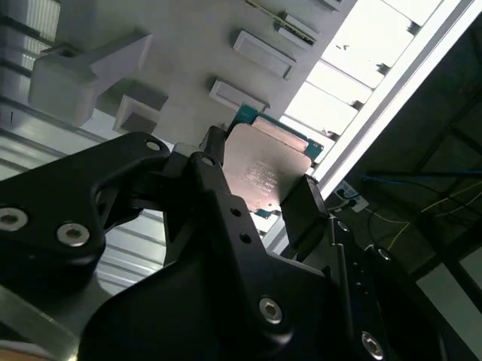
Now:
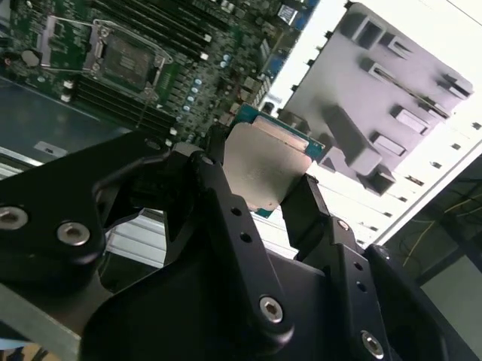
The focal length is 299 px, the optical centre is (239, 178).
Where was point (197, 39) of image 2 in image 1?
out of view
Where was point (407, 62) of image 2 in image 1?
out of view
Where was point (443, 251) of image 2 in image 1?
[421, 255]
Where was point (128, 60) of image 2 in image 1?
out of view
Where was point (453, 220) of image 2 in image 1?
[430, 221]
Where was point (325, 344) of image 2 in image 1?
on the gripper
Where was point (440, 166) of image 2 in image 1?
[336, 136]
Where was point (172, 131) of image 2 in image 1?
out of view
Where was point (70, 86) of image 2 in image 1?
out of view
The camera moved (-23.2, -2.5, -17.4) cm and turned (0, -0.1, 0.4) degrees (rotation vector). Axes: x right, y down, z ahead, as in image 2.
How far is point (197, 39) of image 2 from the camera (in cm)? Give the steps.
In image 1: out of view, so can't triangulate
Depth by eye ≈ 37.1 cm
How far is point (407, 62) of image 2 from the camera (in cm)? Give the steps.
In image 1: out of view, so can't triangulate
Depth by eye ≈ 40.0 cm
